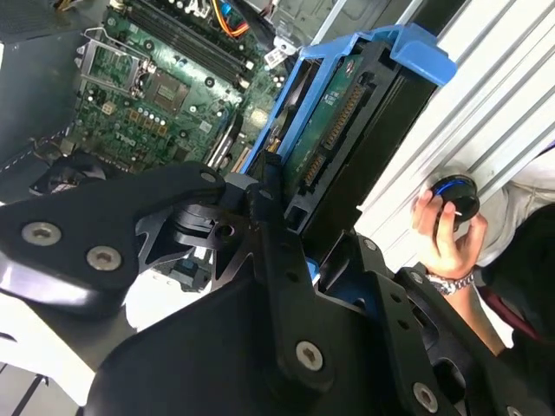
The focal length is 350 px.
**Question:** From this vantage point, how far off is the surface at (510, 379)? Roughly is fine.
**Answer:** Depth: 3 inches.

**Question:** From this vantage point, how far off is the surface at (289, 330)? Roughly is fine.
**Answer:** Depth: 3 inches.

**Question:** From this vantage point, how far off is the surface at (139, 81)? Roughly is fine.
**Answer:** Depth: 16 inches.

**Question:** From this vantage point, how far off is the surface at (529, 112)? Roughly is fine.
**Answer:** Depth: 17 inches.

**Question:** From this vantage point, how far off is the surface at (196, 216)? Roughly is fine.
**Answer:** Depth: 4 inches.

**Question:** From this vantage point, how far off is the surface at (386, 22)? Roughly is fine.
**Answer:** Depth: 14 inches.

